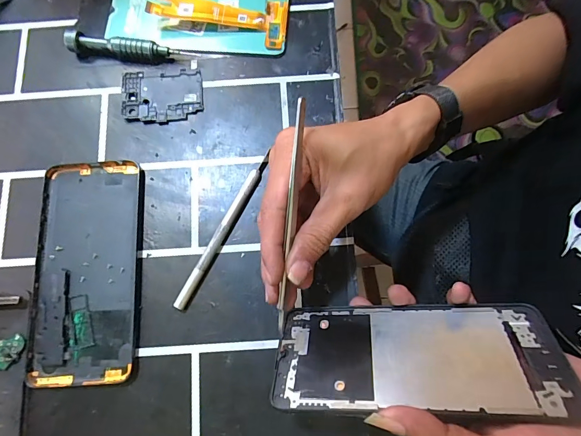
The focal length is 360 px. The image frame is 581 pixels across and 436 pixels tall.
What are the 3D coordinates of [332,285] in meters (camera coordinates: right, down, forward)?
(0.031, 0.050, 0.267)

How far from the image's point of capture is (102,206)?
28.4 centimetres

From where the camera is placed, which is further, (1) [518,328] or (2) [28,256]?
(2) [28,256]

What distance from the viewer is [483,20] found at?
121.5 cm

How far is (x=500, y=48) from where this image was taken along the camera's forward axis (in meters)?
0.299

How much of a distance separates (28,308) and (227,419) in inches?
6.46

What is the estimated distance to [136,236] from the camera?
278mm

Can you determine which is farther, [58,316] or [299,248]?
[58,316]

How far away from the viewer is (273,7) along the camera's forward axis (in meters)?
0.318

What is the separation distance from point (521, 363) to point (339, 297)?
0.374 feet

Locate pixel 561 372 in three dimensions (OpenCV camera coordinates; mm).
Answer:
(144, 82, 193)

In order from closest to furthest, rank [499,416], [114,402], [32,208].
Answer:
[499,416]
[114,402]
[32,208]

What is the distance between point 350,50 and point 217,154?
116.6 centimetres

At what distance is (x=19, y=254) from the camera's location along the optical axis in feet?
0.909

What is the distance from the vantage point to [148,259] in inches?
10.85

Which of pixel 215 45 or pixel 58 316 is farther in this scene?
pixel 215 45

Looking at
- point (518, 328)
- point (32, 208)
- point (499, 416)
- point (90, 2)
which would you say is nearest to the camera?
point (499, 416)

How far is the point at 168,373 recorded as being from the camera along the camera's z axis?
10.13 inches

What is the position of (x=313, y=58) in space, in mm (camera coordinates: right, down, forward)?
(20, -138, 313)

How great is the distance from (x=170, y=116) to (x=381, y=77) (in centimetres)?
103.9

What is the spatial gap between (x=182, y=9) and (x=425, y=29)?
1.162m

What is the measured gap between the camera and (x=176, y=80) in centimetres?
30.6

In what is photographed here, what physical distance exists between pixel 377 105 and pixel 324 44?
911mm
